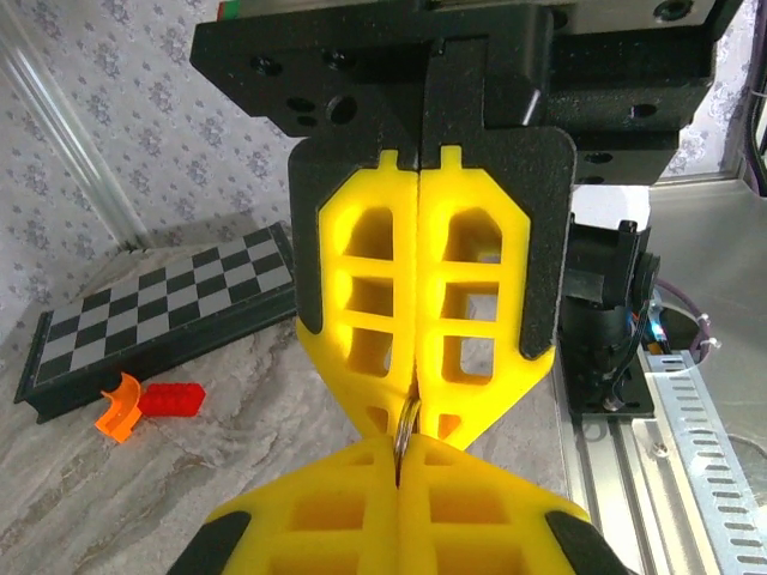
Answer: to be horizontally centred in the photo, the black-and-white chessboard @ 148,324 moves right.
In camera directions, the red block @ 163,400 must be moved to the black-and-white chessboard @ 148,324 by 0.056 m left, 0.078 m up and 0.075 m forward.
